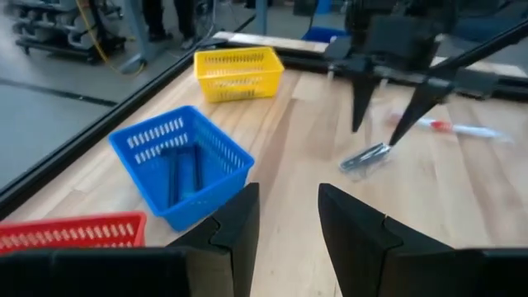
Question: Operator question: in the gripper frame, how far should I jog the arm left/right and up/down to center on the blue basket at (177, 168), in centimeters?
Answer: 12.8 centimeters to the left and 8.7 centimeters down

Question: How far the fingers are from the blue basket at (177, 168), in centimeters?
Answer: 27.5 centimeters

